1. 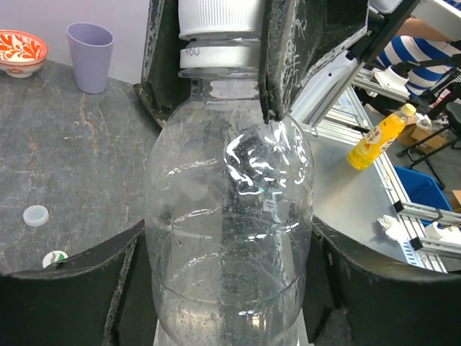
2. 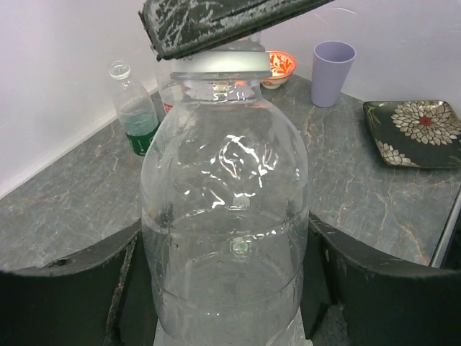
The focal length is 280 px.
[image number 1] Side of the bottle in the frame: right.
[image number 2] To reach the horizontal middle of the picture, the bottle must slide right.
